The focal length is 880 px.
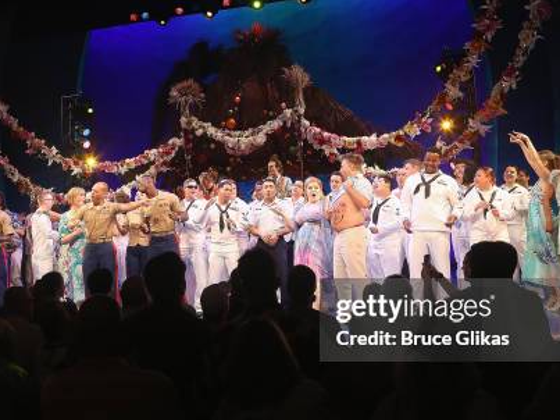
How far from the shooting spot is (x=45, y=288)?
640 centimetres

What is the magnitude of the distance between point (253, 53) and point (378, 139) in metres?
3.75

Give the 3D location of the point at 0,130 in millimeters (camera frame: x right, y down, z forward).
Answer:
(-5048, -1446, 15702)

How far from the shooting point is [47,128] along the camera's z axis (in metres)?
16.5

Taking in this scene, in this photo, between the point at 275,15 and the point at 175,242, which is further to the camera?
the point at 275,15

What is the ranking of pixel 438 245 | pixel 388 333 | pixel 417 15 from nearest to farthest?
1. pixel 388 333
2. pixel 438 245
3. pixel 417 15

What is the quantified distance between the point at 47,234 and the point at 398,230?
5391 millimetres

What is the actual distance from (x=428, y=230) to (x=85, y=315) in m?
7.42

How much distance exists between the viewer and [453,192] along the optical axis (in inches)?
416

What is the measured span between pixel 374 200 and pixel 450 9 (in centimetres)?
575

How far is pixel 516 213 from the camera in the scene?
11.4 m

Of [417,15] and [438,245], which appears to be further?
[417,15]

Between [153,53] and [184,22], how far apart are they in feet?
2.92

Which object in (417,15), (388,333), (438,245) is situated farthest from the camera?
(417,15)

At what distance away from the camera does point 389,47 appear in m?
16.2

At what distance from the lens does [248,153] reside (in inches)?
625

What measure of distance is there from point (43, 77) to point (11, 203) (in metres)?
2.49

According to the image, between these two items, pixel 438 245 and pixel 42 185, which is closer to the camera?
pixel 438 245

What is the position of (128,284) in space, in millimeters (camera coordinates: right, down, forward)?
(-992, 487, 5705)

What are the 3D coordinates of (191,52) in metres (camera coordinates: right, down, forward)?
(-1.74, -3.09, 17.21)

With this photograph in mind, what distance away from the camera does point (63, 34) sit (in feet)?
54.7

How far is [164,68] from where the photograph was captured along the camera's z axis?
17.5 meters

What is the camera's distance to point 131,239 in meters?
11.7
